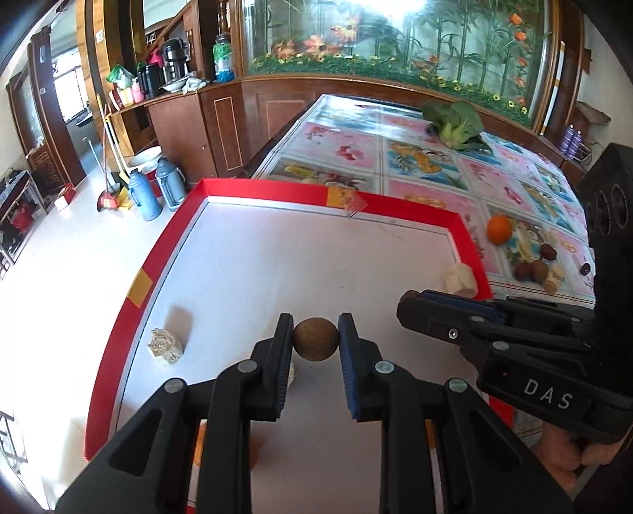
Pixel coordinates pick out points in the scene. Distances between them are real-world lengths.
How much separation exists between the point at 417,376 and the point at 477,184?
0.31 meters

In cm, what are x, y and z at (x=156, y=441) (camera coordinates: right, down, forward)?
(-4.1, 4.7, 4.0)

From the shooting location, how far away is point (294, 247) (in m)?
0.20

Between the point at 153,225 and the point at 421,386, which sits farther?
the point at 153,225

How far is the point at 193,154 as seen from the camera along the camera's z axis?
4.122 feet

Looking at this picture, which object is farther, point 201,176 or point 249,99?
point 201,176

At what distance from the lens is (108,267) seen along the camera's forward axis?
1.09m

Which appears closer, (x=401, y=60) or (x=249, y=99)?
(x=401, y=60)

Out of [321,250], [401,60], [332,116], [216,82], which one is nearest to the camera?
[321,250]

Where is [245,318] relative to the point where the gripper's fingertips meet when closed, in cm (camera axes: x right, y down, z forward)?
(-4.5, 0.4, 2.4)

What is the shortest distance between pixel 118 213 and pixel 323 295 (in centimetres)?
198.0

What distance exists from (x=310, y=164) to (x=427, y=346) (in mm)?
246

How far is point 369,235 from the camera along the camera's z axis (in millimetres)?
212

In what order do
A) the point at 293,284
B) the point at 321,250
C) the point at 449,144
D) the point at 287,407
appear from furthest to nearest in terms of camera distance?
the point at 449,144 → the point at 321,250 → the point at 293,284 → the point at 287,407

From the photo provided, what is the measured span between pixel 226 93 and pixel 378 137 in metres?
1.12

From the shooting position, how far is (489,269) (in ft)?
0.66

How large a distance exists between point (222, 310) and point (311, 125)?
0.35 meters

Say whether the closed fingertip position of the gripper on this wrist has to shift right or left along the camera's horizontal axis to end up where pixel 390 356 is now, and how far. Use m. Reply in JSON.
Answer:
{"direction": "right", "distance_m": 0.050}

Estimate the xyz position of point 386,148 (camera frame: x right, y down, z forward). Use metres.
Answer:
(0.117, -0.180, 0.348)

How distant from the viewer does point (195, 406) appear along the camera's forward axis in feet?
0.20

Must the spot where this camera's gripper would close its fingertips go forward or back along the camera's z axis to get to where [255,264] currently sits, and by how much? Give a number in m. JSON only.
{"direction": "forward", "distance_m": 0.053}

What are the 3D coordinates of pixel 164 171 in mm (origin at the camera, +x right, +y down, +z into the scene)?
(-893, -534, 1185)

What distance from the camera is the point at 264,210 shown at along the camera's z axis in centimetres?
22.2

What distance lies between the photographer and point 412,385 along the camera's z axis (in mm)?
66

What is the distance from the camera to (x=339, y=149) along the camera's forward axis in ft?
1.09

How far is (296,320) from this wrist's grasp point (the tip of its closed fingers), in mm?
29

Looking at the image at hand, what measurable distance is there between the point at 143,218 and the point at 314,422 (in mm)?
1736
